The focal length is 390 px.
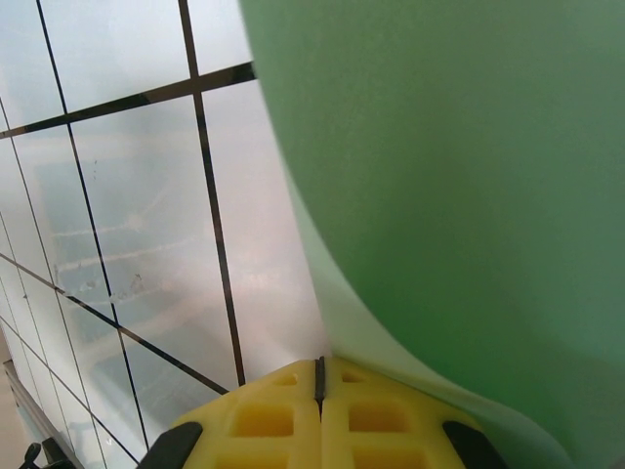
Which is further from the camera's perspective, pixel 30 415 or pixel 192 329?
pixel 30 415

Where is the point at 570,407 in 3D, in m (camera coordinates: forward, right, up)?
(0.061, 0.042, -0.027)

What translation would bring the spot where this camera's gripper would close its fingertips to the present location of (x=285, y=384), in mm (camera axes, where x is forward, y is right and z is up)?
(-14, -8, 5)

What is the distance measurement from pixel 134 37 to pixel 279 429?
115 millimetres

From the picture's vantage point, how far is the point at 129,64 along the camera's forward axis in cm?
12.0

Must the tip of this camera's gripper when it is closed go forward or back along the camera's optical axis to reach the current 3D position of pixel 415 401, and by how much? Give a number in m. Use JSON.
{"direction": "back", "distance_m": 0.024}

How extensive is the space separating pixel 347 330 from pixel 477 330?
30 mm

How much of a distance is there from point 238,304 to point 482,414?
0.232 ft

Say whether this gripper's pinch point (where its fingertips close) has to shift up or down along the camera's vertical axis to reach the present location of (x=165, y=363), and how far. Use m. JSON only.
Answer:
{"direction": "down", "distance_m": 0.019}

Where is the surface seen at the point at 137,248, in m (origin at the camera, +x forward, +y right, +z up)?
(0.152, -0.069, -0.004)

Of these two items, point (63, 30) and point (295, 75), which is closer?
point (295, 75)

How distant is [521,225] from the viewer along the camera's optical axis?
58mm

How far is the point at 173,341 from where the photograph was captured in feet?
0.502

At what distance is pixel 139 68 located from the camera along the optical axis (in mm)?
117

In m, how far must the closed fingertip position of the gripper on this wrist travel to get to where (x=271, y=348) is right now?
0.022

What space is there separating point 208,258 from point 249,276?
0.019 metres

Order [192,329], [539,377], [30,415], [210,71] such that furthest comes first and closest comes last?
1. [30,415]
2. [192,329]
3. [210,71]
4. [539,377]

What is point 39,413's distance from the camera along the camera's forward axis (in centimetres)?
46.8

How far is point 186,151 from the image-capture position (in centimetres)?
11.2

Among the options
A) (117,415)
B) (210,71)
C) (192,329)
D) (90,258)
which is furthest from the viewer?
(117,415)

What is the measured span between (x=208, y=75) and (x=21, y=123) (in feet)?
0.580

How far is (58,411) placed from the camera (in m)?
0.378

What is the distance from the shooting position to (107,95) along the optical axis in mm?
135

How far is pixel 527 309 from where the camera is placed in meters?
0.061

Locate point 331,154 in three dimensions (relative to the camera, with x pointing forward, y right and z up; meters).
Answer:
(0.078, 0.004, 0.017)

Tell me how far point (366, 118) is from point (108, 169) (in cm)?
12.1

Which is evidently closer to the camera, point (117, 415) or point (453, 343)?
point (453, 343)
